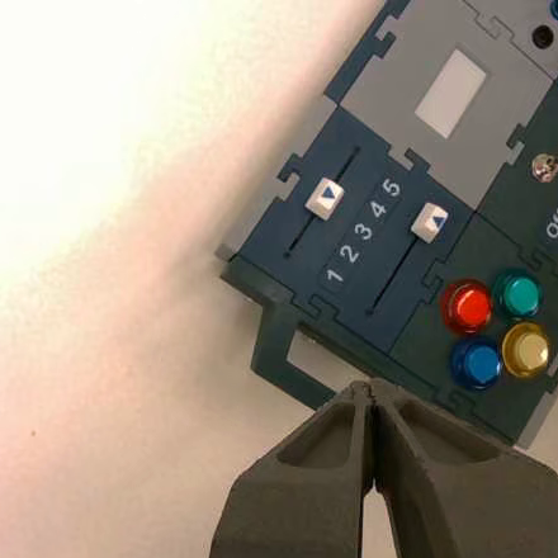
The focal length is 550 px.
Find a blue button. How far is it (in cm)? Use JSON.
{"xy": [477, 358], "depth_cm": 31.2}
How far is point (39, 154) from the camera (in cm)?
33.7
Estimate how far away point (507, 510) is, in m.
0.074
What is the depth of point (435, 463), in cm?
8.8
